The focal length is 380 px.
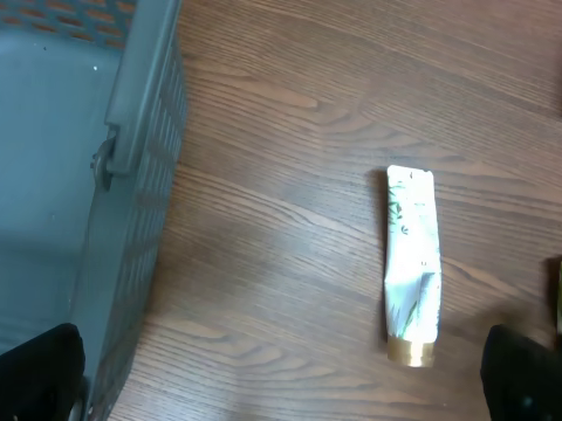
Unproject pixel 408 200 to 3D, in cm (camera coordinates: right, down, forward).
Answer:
(13.5, -1.1, 40.7)

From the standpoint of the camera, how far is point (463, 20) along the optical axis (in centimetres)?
45.7

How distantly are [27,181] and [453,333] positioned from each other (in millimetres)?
505

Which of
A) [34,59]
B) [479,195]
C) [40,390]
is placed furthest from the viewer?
[479,195]

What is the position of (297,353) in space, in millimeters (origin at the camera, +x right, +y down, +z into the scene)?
(19, 162, 429)

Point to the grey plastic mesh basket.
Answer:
(6,211)

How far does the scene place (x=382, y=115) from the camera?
44.6 centimetres

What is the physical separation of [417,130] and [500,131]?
0.103m

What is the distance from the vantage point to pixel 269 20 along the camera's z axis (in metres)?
0.439

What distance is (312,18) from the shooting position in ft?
1.453

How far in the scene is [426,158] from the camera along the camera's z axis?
1.470ft

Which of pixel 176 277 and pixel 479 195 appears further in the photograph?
pixel 479 195

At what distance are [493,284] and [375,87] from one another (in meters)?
0.272

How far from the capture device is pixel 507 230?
453 mm

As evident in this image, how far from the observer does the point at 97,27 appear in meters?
0.351

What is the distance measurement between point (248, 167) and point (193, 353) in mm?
217

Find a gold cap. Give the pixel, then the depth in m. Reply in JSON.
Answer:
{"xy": [411, 352], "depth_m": 0.392}

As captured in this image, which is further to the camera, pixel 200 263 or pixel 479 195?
pixel 479 195

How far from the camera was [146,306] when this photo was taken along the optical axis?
1.370ft
